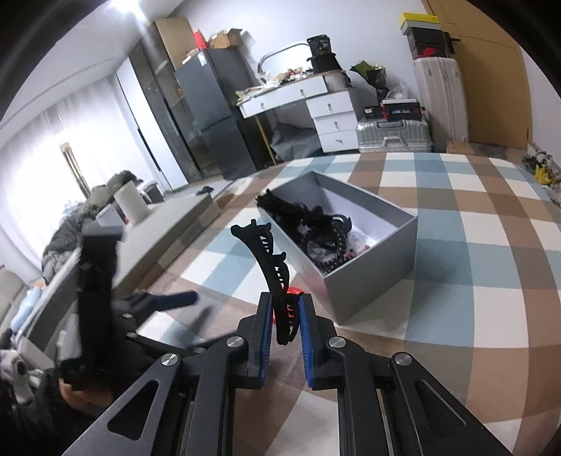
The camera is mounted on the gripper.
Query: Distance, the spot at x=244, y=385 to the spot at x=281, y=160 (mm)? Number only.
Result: 2035
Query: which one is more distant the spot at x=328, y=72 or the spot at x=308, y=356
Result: spot at x=328, y=72
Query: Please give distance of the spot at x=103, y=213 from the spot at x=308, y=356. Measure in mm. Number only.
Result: 1338
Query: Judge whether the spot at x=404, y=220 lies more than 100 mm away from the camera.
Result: Yes.
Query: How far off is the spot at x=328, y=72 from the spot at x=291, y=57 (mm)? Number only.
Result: 596
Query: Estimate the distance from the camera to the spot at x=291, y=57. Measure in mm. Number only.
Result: 1417
